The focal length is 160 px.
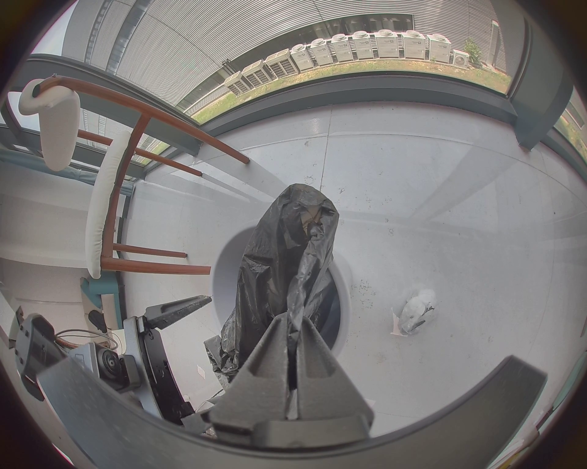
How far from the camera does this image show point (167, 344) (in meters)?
0.782

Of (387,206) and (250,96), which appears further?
(250,96)

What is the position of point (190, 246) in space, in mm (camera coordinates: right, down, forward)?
(-500, 55, 696)

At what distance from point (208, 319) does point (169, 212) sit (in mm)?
729

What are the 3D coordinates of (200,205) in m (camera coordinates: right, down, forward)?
(-0.446, -0.139, 0.692)

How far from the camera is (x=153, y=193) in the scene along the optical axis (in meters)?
1.117

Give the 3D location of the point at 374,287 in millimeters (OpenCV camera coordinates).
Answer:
(191, 124, 339)

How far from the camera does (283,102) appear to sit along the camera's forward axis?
1.532 ft

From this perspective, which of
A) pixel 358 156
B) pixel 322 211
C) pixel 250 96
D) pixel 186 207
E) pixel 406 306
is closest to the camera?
pixel 322 211

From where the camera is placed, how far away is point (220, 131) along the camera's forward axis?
0.671 metres

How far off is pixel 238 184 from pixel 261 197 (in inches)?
5.61

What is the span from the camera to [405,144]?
0.328 metres

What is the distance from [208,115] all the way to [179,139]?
20.4 centimetres

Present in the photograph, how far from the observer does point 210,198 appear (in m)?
0.659

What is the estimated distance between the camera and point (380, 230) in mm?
347

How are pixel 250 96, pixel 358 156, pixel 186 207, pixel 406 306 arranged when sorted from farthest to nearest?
1. pixel 186 207
2. pixel 250 96
3. pixel 358 156
4. pixel 406 306

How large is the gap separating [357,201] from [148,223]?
1635mm

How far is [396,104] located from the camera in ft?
1.109

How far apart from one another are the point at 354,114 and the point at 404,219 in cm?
34.9

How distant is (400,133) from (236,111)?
66.9 cm

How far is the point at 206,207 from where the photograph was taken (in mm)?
667

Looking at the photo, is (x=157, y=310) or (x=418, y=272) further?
(x=418, y=272)

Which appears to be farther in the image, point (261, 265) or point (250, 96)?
point (250, 96)
